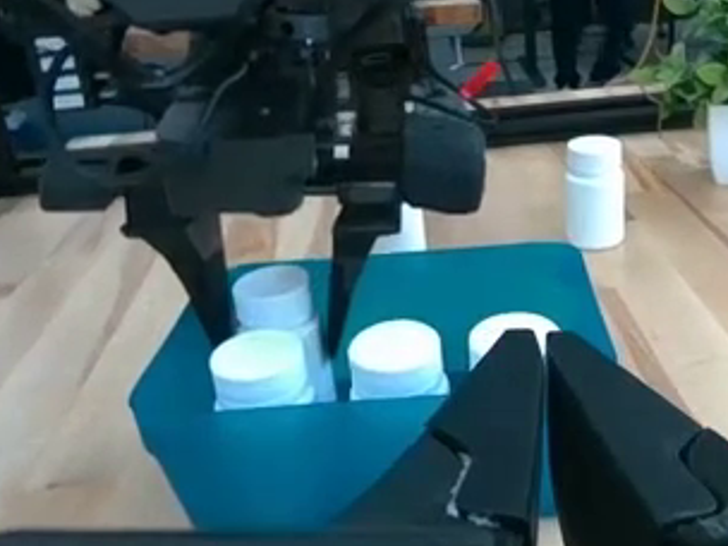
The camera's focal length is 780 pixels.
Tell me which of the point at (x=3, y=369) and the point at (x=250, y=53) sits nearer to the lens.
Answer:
The point at (x=250, y=53)
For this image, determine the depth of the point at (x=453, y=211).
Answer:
330 millimetres
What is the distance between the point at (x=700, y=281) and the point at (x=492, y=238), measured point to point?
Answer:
153 millimetres
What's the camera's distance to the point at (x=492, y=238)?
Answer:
555 millimetres
